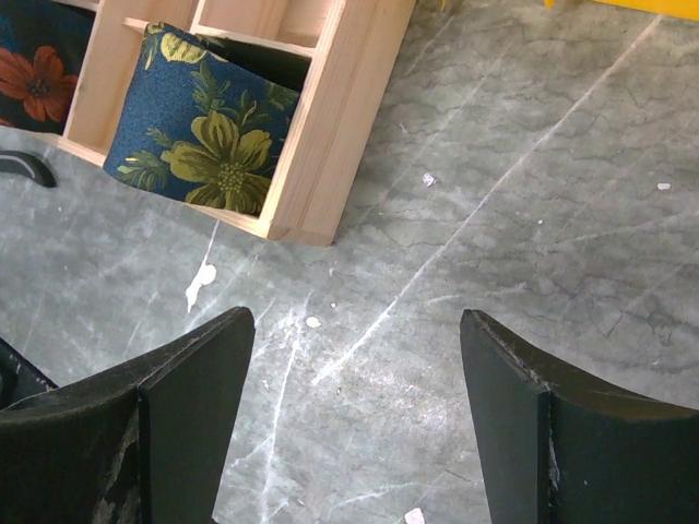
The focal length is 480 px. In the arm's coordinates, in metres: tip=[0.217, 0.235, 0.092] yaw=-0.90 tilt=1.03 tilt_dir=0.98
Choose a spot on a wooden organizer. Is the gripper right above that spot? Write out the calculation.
Wooden organizer: at (344, 33)
Where the gripper would land: (440, 313)
Gap right in the image ≈ -0.023 m
Gap up in the image ≈ 0.118 m
Image right, in the arm's axes = (cos(yaw), sin(yaw)) = (cos(-0.90), sin(-0.90)) = (0.622, -0.783)
Image up, in the arm's axes = (-sin(yaw), cos(yaw)) = (0.783, 0.622)
Move = gap right × image right + gap up × image up = -0.023 × (0.622, -0.783) + 0.118 × (0.783, 0.622) = (0.078, 0.091) m
Target = tip + move = (0.217, 0.235) + (0.078, 0.091) = (0.295, 0.326) m
Length of the move = √(0.078² + 0.091²) = 0.120 m
Lined up (within 0.02 m)? 0.120 ≥ 0.02, so no
